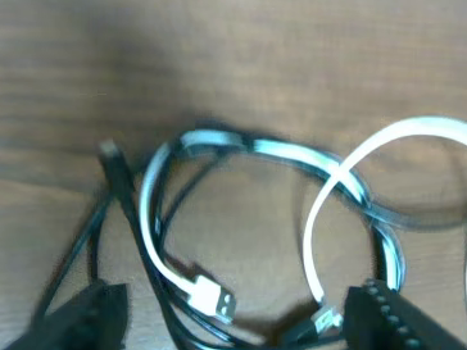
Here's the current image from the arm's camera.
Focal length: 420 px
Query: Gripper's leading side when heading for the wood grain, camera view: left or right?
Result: left
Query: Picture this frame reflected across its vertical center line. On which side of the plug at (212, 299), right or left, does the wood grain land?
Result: right
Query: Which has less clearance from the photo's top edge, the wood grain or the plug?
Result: the wood grain
